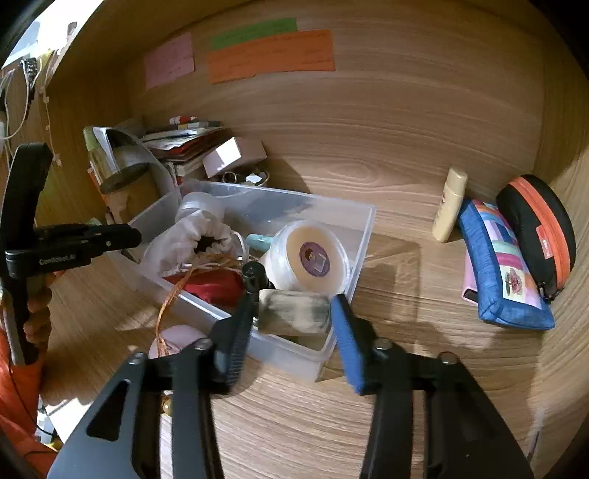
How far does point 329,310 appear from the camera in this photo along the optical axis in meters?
0.117

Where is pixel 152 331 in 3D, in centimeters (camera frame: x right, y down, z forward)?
(-14.8, 9.2, 19.7)

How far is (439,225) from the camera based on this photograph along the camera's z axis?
262 mm

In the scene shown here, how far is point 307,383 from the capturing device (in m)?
0.158

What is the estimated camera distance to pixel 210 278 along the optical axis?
17.3 centimetres

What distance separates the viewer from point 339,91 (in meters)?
0.248

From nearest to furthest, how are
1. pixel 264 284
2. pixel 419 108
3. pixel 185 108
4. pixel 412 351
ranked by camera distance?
pixel 264 284 < pixel 412 351 < pixel 419 108 < pixel 185 108

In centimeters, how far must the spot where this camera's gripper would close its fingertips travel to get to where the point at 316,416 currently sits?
9.4

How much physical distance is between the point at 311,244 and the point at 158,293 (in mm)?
156

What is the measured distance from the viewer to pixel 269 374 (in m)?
0.166

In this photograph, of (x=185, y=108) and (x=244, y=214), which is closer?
(x=244, y=214)

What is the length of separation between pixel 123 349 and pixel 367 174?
0.388 m

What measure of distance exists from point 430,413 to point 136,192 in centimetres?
37.2

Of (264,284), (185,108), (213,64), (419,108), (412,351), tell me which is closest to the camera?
(264,284)

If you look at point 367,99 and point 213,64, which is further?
point 213,64

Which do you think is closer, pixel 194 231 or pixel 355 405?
pixel 355 405

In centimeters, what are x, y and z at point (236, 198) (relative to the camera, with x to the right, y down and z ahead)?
(-7.1, -5.9, 28.2)

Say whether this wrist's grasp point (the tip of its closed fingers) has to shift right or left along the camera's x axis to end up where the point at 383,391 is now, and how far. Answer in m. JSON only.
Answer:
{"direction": "right", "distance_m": 0.026}

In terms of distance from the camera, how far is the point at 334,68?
8.98 inches

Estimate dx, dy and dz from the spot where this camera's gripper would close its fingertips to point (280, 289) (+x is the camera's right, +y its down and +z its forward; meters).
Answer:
(-0.009, -0.007, 0.022)

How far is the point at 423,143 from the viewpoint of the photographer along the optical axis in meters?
0.247

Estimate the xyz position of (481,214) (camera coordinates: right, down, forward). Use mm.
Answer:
(229, -36, 201)

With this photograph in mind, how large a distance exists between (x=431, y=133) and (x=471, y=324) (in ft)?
0.780

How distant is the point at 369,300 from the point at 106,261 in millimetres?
400

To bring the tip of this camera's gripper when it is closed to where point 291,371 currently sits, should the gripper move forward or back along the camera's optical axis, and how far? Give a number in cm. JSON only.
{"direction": "forward", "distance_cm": 2.9}

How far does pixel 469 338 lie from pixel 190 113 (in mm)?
528

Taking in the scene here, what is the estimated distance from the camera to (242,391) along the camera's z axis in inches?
6.07
